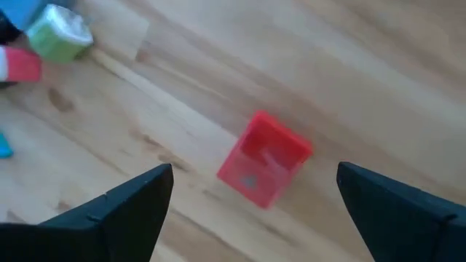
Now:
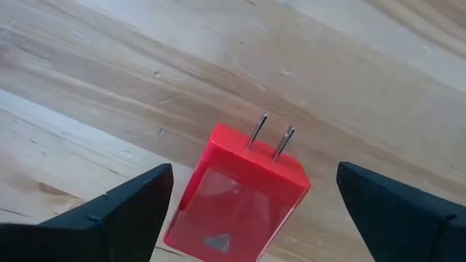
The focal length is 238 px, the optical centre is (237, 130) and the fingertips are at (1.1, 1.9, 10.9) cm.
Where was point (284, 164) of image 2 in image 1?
[297, 137]
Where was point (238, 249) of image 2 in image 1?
[260, 187]
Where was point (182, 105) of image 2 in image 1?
[240, 96]
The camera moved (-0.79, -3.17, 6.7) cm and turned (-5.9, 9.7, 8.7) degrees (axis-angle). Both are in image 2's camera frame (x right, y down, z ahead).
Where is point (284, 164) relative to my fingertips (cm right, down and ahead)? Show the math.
In image 1: (297, 137)
Lens distortion: small
Without the rotation = (297, 137) rotated by (5.9, -9.7, -8.7) degrees = (254, 107)
Parallax in y = 107 - 164 = -57 px
Pixels from centre = 107 - 130 = -23 px
Depth = (focal length * move down - pixels from centre * move ahead) / parallax = (238 * (-3.17) - (-23) * 6.7) / (-57) = (-754.46 - (-154.1)) / (-57) = -600.36 / (-57) = 10.5 cm
Right of the camera = (x - centre x) * depth / focal length = (284 - 237) * 10.5 / 238 = 2.1 cm
Down from the camera = (y - centre y) * depth / focal length = (164 - 130) * 10.5 / 238 = 1.5 cm
Offset = (right, down, depth) - fingertips = (2.1, 1.5, 10.5) - (1.1, 1.9, 10.9) = (1.0, -0.4, -0.4) cm
Between the fingers? yes
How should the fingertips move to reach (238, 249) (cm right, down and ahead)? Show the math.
In image 1: (260, 187)
Lens distortion: small
Without the rotation = (260, 187) rotated by (5.9, -9.7, -8.7) degrees = (226, 160)
Parallax in y = 160 - 249 = -89 px
Pixels from centre = 160 - 130 = 30 px
Depth = (focal length * move down - pixels from centre * move ahead) / parallax = (238 * (-3.17) - 30 * 6.7) / (-89) = (-754.46 - 201) / (-89) = -955.46 / (-89) = 10.7 cm
Right of the camera = (x - centre x) * depth / focal length = (238 - 237) * 10.7 / 238 = 0.0 cm
Down from the camera = (y - centre y) * depth / focal length = (249 - 130) * 10.7 / 238 = 5.3 cm
Offset = (right, down, depth) - fingertips = (0.0, 5.3, 10.7) - (1.1, 1.9, 10.9) = (-1.1, 3.4, -0.2) cm
Between the fingers? no
